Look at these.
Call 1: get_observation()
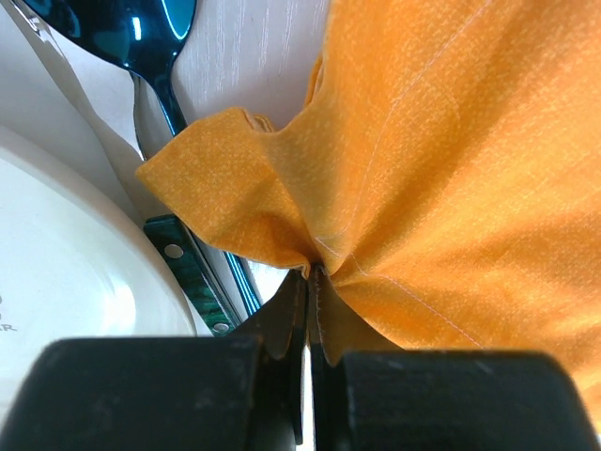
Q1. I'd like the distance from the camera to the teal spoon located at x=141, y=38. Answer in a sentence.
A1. I'd estimate 9.1 cm.

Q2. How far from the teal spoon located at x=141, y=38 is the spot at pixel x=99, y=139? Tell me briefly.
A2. About 3.4 cm apart.

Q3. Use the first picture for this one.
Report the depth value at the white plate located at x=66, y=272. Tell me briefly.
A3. Somewhere near 14.0 cm.

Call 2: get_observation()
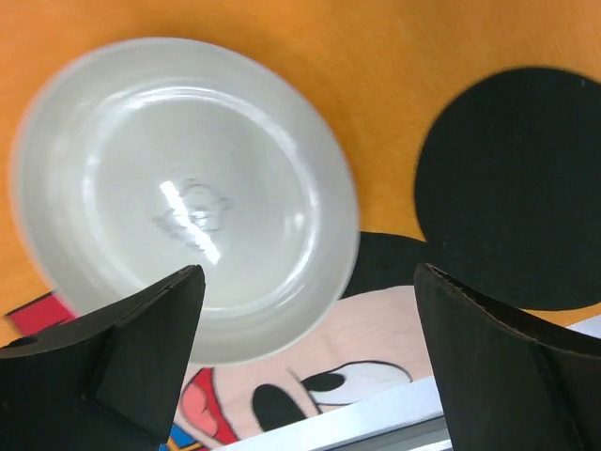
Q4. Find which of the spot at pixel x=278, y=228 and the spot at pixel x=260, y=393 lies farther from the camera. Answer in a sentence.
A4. The spot at pixel x=260, y=393 sits farther back.

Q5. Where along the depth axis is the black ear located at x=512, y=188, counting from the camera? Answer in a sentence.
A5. The depth is 21.3 cm.

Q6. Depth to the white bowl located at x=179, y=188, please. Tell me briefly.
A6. Roughly 22.4 cm.

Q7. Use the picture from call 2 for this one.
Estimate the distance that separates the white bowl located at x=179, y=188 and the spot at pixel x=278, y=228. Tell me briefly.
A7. Looks like 6.6 cm.

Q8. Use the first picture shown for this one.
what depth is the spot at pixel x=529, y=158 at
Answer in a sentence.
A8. It's roughly 11.5 cm from the lens.

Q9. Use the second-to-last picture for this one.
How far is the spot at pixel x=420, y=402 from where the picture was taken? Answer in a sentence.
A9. The camera is 3.0 cm from the spot at pixel x=420, y=402.

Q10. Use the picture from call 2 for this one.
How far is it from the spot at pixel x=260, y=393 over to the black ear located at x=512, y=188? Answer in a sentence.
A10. They're about 22.9 cm apart.

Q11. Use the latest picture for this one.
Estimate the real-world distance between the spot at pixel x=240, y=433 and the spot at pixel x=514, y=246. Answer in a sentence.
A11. They're about 25.4 cm apart.

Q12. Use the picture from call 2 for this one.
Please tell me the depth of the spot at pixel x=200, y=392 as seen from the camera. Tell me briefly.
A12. 28.7 cm.

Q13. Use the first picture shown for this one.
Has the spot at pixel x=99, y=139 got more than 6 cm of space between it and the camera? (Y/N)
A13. Y

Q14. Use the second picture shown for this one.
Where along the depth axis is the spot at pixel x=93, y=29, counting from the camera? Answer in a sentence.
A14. The depth is 19.8 cm.

